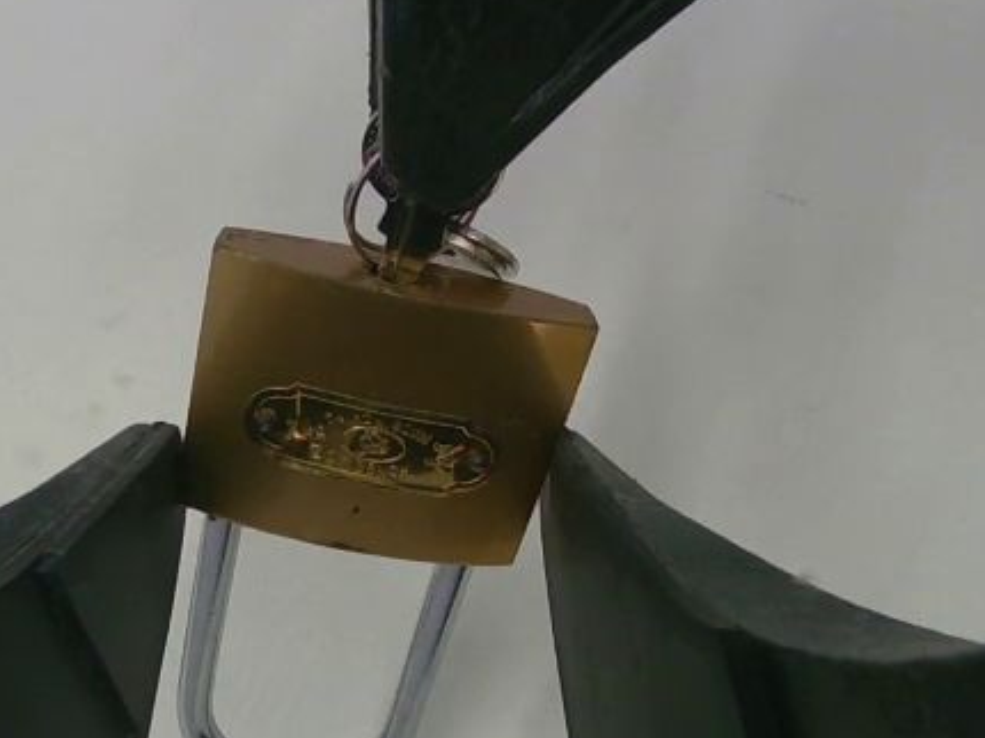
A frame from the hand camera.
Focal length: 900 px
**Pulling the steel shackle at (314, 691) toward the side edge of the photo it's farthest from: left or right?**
right

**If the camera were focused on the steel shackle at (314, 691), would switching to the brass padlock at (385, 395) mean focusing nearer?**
yes

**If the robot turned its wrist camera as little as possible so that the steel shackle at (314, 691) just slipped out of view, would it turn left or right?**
right

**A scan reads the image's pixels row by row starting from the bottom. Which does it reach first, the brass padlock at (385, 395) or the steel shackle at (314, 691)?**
the steel shackle

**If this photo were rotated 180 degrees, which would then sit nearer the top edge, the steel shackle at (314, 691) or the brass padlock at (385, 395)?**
the steel shackle

